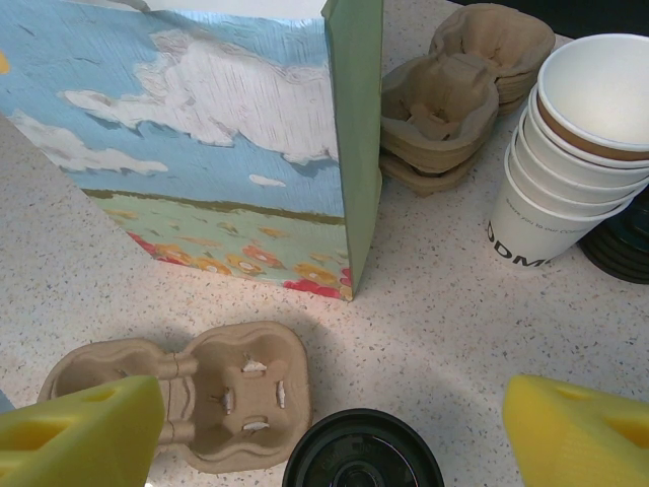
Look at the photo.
Can you measure the black lid at pixel (363, 453) to the surface at (191, 274)? In metres, please. Leave out the unit.
0.252
Nearer to camera: the black lid at pixel (363, 453), or the surface at (351, 340)?
black lid at pixel (363, 453)
how far away is the surface at (474, 329) from the camera in this shot
In metres, please. Leave out the unit.
0.341
What is the Euclidean distance between the surface at (376, 85) and the surface at (474, 329)? In metres, please. Leave out the unit.
0.218
Pick the farther one: the surface at (191, 274) or the surface at (236, 244).
surface at (191, 274)
Check whether the distance from the camera to the surface at (524, 369) is below 0.5 m.
Yes.
